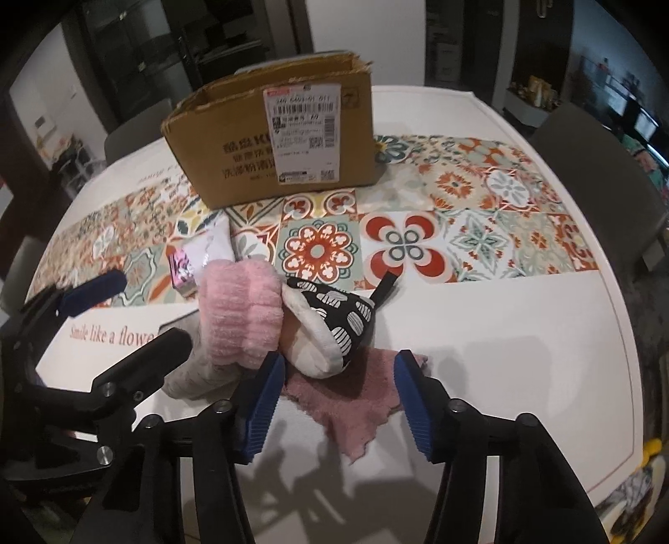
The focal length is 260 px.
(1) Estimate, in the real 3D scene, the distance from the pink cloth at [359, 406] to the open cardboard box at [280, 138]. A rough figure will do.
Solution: Around 268 mm.
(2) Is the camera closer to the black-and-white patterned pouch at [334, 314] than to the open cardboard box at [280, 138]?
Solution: Yes.
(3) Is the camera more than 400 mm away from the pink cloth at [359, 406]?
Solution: No.
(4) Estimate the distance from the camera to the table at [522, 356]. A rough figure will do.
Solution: Around 191 mm.
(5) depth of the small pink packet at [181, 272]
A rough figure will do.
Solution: Around 243 mm.
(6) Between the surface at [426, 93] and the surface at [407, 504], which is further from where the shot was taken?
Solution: The surface at [426, 93].
